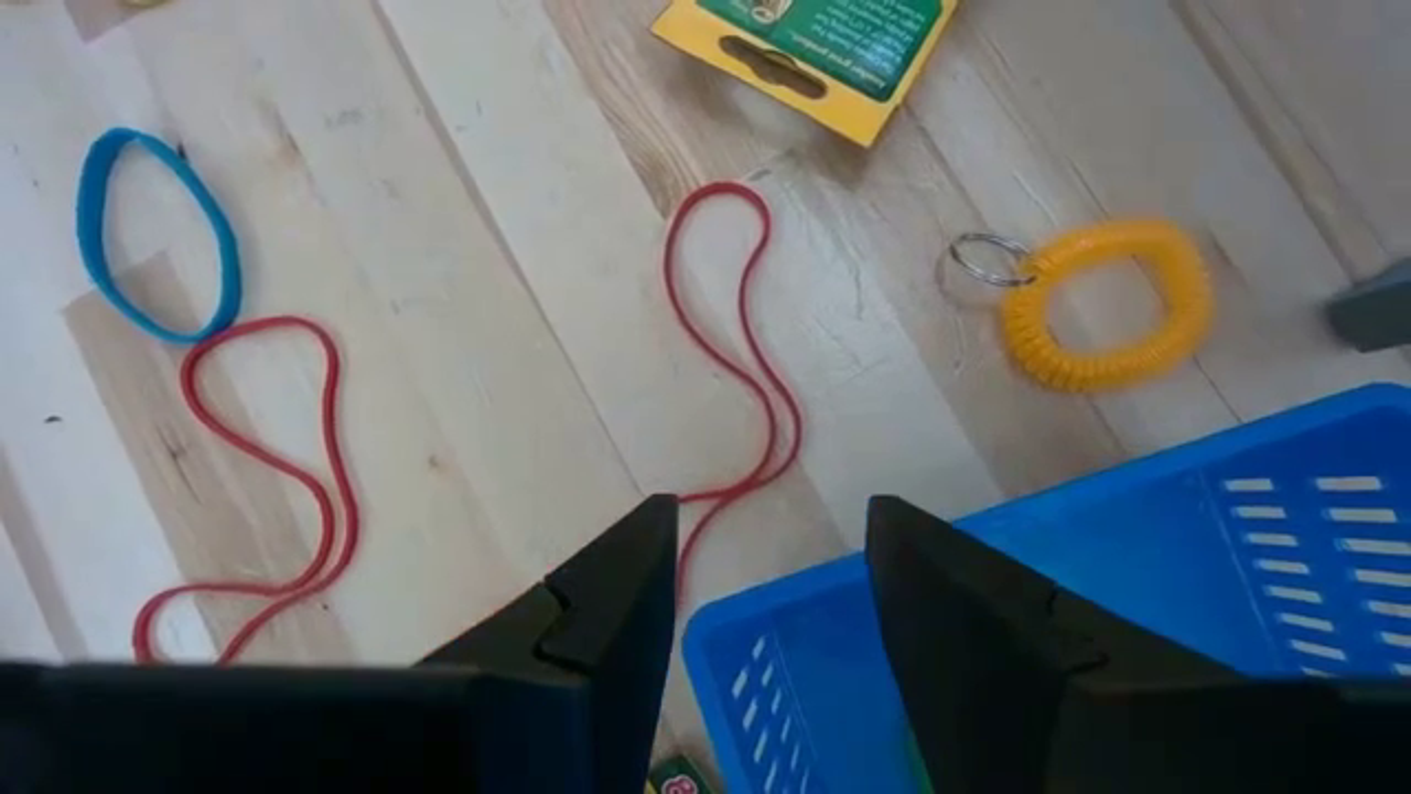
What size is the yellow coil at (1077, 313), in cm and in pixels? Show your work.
Physical size ≈ 5.6 cm
Opposite edges: (1004, 330), (1208, 283)
Size in pixels = √((1208 - 1004)² + (330 - 283)²) = 209 px
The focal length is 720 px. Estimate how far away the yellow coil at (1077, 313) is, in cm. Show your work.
Depth = focal length · physical size / size in pixels = 720 · 5.6 / 209 = 19.3 cm
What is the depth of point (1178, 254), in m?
0.20
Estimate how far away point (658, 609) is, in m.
0.09
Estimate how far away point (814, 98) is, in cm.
19.5
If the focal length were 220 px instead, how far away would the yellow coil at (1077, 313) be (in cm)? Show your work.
Depth = focal length · physical size / size in pixels = 220 · 5.6 / 209 = 5.9 cm
